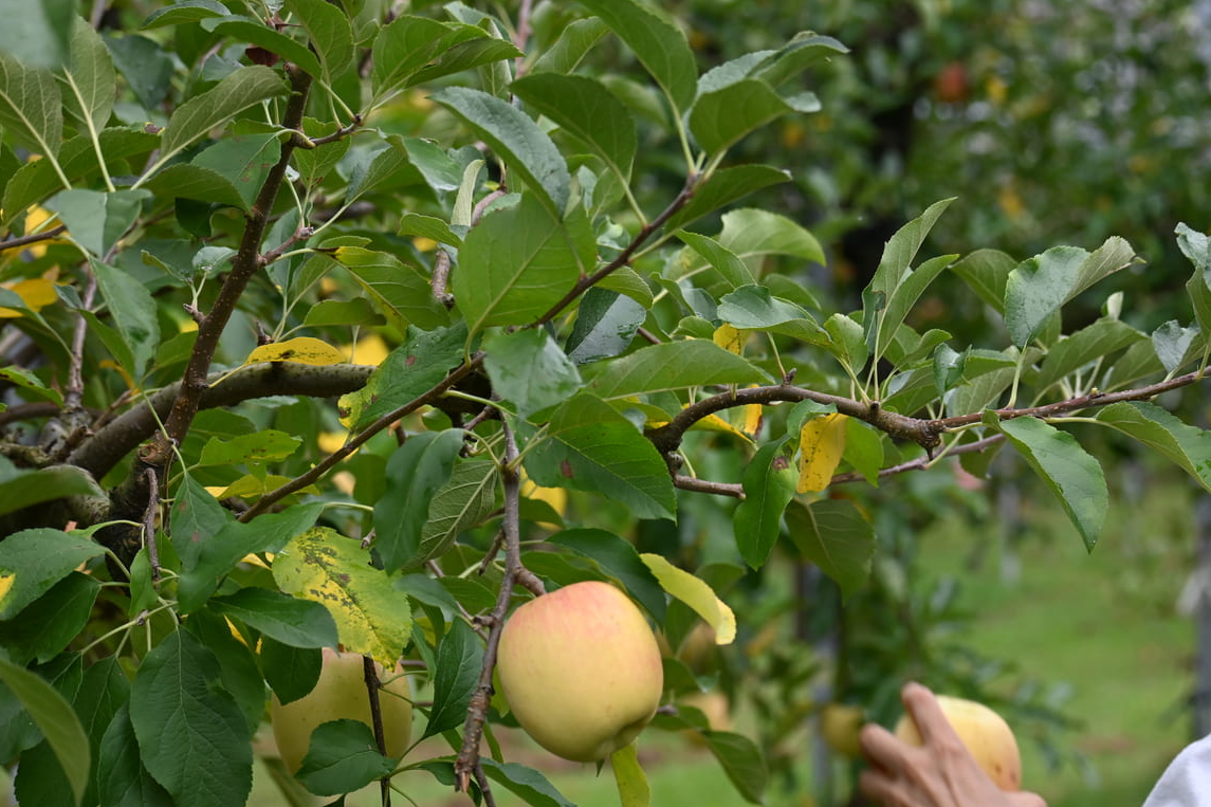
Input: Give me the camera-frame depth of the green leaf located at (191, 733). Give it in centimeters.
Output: The camera is 82.2 centimeters from the green leaf located at (191, 733).
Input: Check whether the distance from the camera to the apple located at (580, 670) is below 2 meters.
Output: Yes
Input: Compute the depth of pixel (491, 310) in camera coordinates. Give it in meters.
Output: It's roughly 0.797 meters from the lens.
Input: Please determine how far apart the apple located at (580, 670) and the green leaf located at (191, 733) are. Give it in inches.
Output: I'd say 7.1 inches.
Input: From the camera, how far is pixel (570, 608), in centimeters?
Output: Pixel (570, 608) sits about 84.9 centimeters away.
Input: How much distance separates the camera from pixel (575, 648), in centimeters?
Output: Estimated at 83.6 centimeters.
